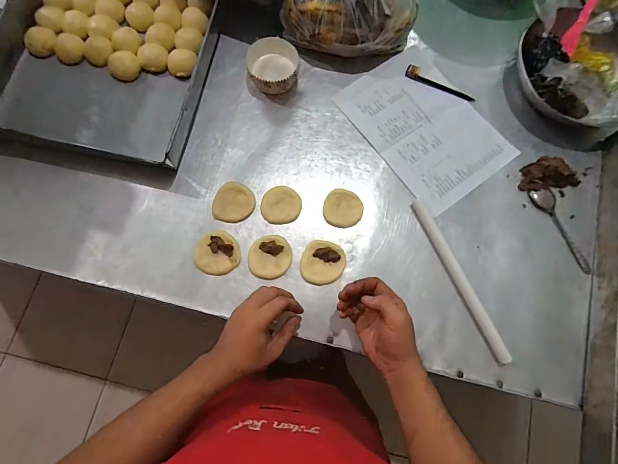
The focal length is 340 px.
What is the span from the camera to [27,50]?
2.062 feet

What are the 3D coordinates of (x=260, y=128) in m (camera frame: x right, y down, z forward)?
(-0.088, -0.190, 0.623)

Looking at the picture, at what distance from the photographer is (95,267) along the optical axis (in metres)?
0.548

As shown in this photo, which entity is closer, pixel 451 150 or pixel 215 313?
pixel 215 313

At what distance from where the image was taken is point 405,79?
0.642m

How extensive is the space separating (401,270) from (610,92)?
1.792 feet

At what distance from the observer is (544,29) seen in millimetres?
630

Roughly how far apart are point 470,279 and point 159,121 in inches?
23.90

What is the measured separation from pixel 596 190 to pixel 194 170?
2.322ft

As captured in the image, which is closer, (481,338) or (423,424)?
(423,424)

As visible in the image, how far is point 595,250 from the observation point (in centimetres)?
57.2

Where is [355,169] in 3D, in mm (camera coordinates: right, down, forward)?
(84, -113, 610)

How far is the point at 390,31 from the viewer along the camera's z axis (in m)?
0.609

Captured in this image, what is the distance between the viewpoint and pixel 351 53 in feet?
2.099

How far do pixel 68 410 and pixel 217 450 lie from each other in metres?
1.566

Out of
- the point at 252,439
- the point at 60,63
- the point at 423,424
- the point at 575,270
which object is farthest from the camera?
the point at 60,63

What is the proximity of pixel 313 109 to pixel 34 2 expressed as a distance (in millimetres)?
556

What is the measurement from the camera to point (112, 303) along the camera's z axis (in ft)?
4.976

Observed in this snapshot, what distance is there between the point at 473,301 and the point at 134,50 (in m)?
0.748

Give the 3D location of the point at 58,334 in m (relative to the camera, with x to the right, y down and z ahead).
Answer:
(-1.026, 0.420, 1.395)

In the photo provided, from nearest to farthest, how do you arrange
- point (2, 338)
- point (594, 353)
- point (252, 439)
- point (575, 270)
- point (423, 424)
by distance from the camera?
point (252, 439) → point (423, 424) → point (594, 353) → point (575, 270) → point (2, 338)

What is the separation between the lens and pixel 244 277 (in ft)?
1.807
